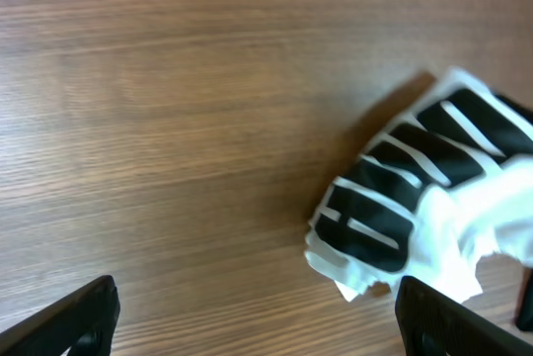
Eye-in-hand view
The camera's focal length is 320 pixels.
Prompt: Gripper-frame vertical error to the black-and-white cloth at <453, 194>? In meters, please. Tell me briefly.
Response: Shift 0.056 meters down.

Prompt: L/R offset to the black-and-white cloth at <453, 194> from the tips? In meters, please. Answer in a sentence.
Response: To be in line with the black-and-white cloth at <453, 194>, the fingertips should slide 0.161 meters to the right.

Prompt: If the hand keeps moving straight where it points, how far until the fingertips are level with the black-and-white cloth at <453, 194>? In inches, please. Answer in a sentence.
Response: For the fingertips to be even with the black-and-white cloth at <453, 194>, the arm must advance 6.4 inches.

